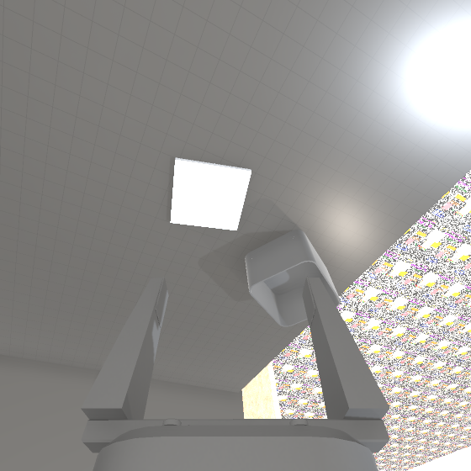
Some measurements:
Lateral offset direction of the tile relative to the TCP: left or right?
left

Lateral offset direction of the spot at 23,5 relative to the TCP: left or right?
left

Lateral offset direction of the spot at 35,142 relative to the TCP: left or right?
left

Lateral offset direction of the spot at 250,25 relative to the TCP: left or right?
right

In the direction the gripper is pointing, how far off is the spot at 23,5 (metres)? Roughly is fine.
0.29

